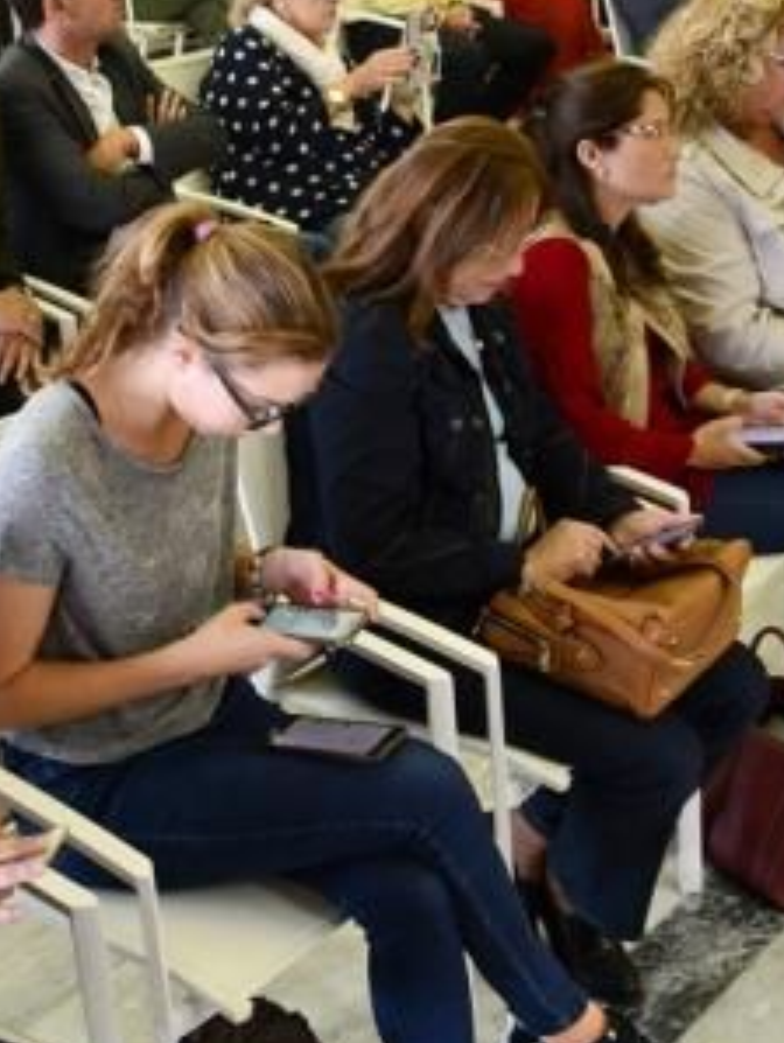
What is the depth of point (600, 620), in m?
2.479
